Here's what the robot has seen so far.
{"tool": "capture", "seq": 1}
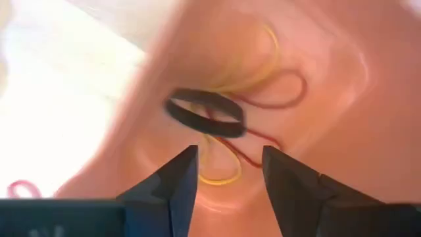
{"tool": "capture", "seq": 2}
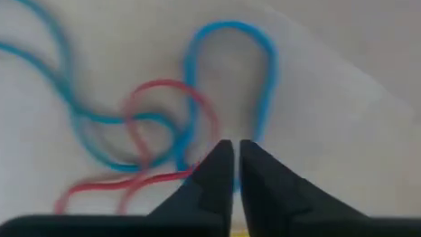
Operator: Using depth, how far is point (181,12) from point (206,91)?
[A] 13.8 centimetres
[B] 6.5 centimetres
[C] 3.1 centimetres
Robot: C
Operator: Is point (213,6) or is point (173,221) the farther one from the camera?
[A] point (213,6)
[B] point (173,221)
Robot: A
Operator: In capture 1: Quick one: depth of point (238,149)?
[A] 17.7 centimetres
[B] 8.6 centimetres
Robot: A
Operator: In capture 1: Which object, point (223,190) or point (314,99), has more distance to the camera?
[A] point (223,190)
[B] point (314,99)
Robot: A
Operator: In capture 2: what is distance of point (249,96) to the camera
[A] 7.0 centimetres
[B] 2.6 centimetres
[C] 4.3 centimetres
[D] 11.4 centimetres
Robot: D
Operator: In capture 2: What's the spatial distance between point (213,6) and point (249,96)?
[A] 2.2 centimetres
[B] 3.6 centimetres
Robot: B
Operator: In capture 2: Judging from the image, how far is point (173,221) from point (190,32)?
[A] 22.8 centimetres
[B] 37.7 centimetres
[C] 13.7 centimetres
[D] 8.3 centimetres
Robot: D
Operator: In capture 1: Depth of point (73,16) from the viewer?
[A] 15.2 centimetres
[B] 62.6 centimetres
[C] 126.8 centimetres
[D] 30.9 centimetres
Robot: A
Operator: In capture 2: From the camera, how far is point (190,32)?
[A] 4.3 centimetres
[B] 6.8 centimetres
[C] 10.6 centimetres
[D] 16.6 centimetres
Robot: C
